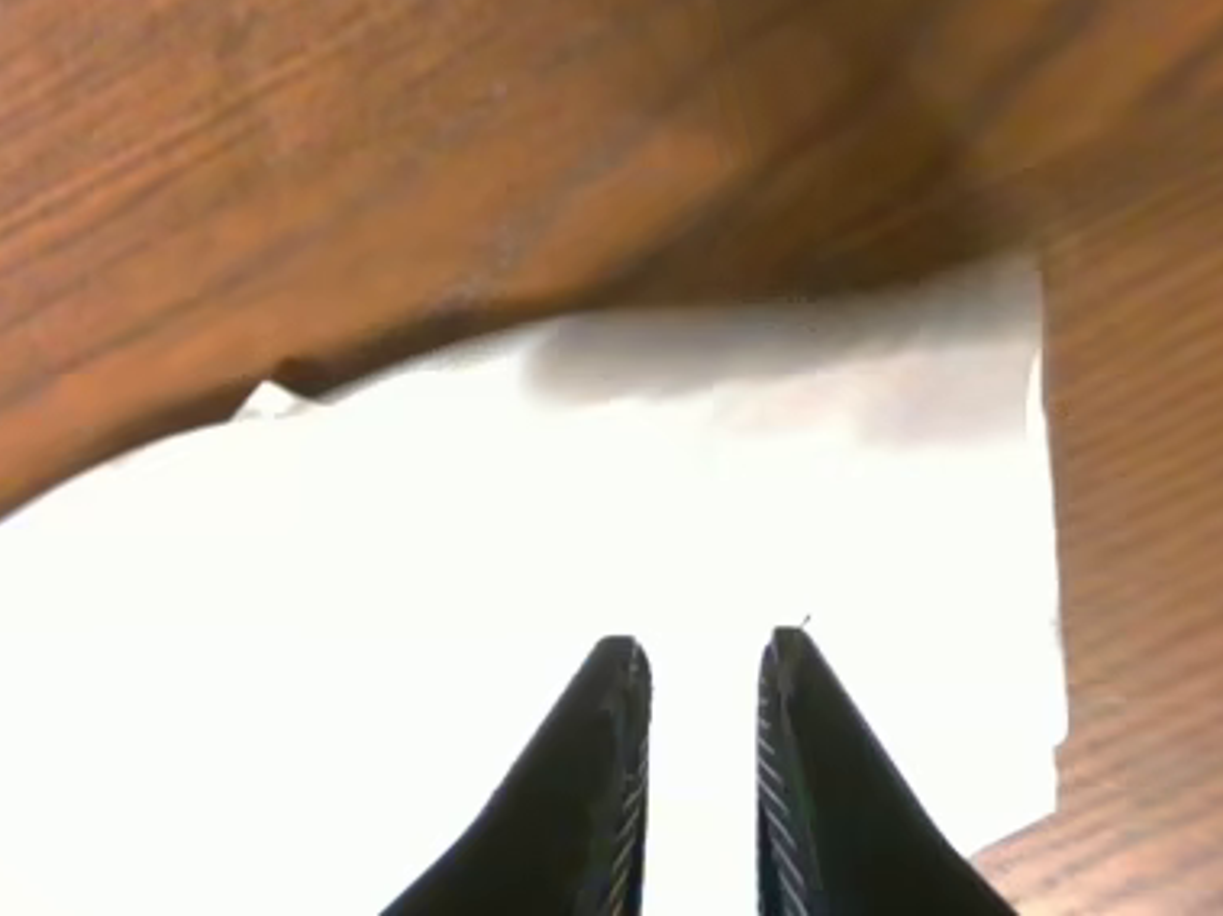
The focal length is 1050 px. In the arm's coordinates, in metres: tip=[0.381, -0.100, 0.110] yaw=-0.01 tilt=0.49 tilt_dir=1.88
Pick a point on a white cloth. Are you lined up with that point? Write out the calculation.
White cloth: at (172, 701)
Spot straight below the gripper: (802, 521)
Error right in the picture ≈ -0.143 m
Error up in the picture ≈ -0.046 m
Picture right, in the arm's axes = (cos(yaw), sin(yaw)) = (cos(-0.01), sin(-0.01)) = (1.000, -0.010)
Picture up, in the arm's axes = (-sin(yaw), cos(yaw)) = (0.010, 1.000)
Move = error right × picture right + error up × picture up = -0.143 × (1.000, -0.010) + (-0.046) × (0.010, 1.000) = (-0.143, -0.045) m
New position = tip + move = (0.381, -0.100) + (-0.143, -0.045) = (0.238, -0.145) m
Distance to move = √((-0.143)² + (-0.045)²) = 0.150 m
Lined up (within 0.02 m)? 0.150 ≥ 0.02, so no
